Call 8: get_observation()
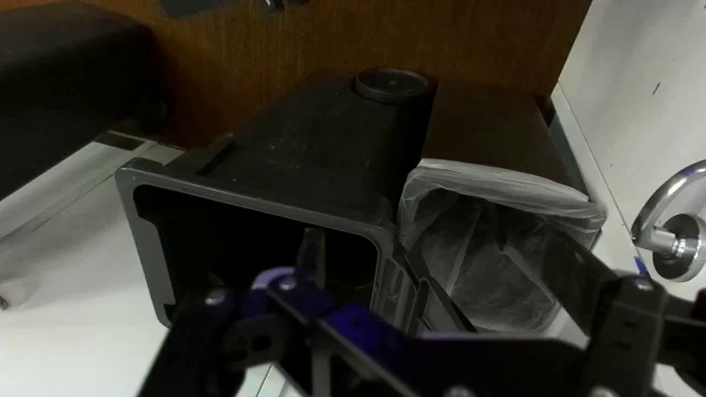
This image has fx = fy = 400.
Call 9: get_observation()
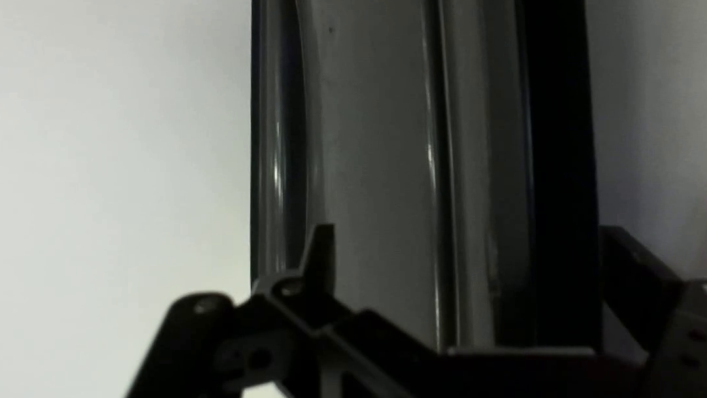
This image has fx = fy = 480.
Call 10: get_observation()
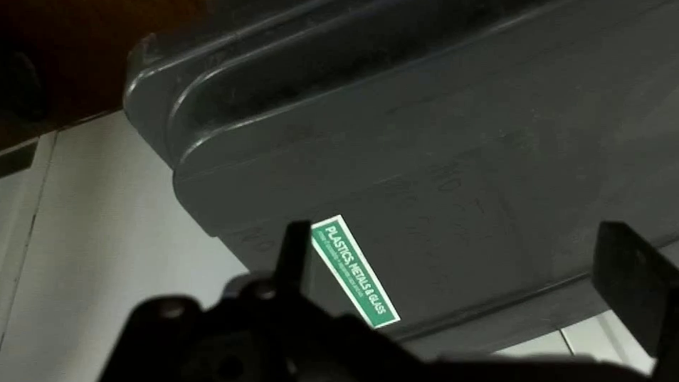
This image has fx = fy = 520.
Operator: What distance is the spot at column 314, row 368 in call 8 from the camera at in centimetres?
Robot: Approximately 9.8 centimeters.
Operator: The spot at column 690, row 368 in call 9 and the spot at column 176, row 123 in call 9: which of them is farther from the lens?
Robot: Farther: the spot at column 176, row 123 in call 9
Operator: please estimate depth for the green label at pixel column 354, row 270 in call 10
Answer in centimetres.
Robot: 45.3 centimeters, roughly.
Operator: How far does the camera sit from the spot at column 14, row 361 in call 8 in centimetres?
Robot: Around 102.3 centimeters.
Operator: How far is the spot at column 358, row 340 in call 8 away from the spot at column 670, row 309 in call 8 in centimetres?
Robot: Somewhere around 9.3 centimeters.
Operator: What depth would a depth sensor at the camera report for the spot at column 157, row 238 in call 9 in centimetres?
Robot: I'd say 62.9 centimeters.
